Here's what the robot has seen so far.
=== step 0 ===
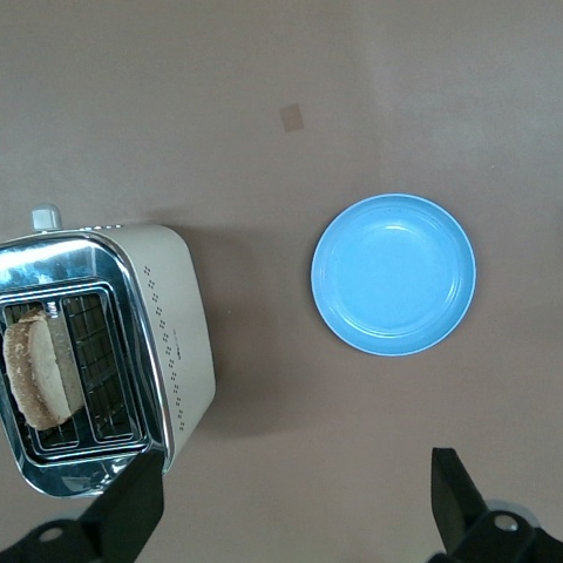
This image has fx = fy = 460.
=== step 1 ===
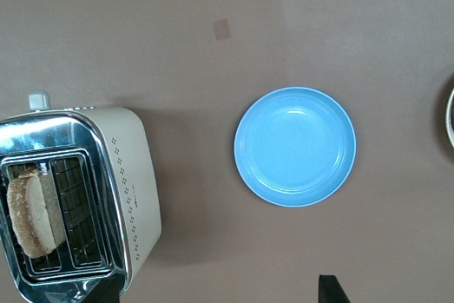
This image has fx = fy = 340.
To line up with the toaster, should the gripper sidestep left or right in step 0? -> left
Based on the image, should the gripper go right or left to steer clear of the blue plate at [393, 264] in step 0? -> left
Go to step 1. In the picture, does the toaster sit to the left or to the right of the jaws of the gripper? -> left
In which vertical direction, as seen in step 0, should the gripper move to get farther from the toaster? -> down
